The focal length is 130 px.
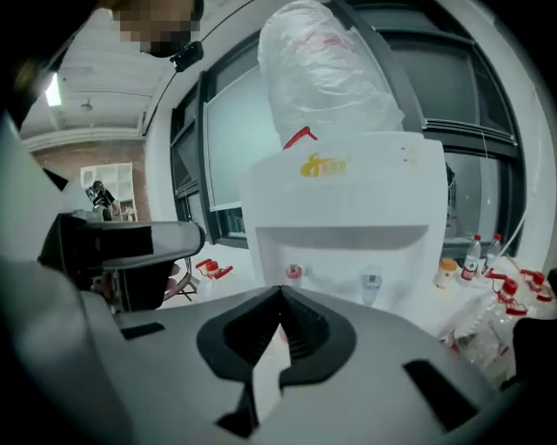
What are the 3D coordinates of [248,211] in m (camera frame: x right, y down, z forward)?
(-0.056, -0.017, 0.219)

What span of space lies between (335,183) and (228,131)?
1.303m

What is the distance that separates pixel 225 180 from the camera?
116.3 centimetres

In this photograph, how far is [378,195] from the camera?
12.5 centimetres

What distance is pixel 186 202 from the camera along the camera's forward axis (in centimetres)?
177.4

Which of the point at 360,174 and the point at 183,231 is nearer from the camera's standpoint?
the point at 183,231

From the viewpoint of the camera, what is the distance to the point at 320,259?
212 mm

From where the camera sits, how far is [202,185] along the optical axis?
1245 millimetres

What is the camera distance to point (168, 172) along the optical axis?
1.602 metres

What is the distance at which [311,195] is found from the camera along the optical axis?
161 millimetres

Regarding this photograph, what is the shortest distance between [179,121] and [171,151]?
1.975 ft

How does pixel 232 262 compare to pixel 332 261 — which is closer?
pixel 332 261

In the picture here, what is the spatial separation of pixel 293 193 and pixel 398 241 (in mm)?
164

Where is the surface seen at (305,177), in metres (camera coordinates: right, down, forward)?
(0.031, -0.056, 0.159)

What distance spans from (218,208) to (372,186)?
4.539ft

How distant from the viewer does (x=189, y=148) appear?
1.470 metres

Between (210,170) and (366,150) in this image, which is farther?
(210,170)
